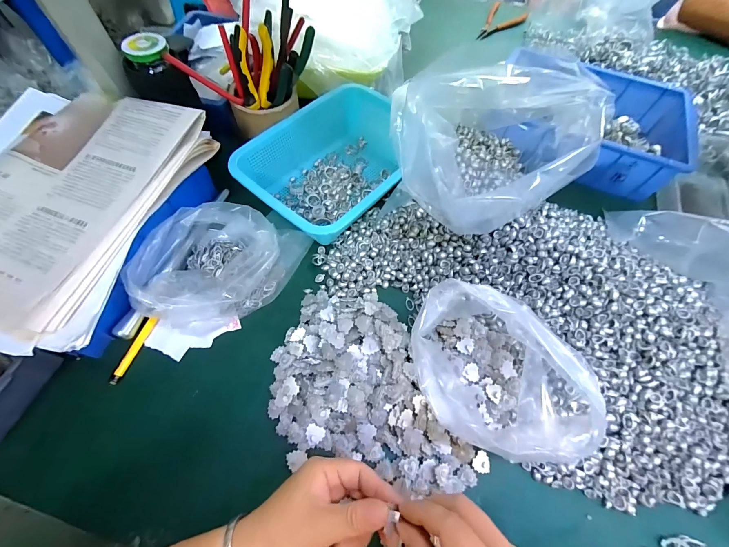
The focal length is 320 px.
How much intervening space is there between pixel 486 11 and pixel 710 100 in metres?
0.50

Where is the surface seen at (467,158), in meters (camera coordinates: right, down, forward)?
(0.137, -0.154, 0.426)

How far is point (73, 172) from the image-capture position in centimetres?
35.0

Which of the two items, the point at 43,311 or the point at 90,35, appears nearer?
the point at 43,311

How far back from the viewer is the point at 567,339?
350mm

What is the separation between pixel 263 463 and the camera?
31.9cm

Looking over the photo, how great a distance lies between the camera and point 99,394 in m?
0.34

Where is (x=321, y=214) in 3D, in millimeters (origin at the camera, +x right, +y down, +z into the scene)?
(-63, -86, 465)

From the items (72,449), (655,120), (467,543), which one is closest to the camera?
(467,543)

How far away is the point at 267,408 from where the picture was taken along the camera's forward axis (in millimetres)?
345

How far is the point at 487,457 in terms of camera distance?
12.89 inches

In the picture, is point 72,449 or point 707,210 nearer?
point 72,449

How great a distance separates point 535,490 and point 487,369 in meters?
0.12

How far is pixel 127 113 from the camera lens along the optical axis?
0.37 m

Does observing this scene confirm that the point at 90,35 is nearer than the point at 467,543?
No

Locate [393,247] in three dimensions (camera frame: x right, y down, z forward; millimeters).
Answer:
(40, -36, 439)

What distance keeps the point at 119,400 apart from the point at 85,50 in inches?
15.30

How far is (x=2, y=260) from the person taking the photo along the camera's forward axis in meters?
0.29

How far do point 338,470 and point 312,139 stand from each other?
456 millimetres

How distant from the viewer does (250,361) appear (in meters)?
0.37

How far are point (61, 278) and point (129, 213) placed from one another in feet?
0.27

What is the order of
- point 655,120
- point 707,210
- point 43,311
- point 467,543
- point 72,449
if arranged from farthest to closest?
point 655,120 > point 707,210 > point 72,449 > point 43,311 > point 467,543

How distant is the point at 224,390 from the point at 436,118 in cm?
43.3
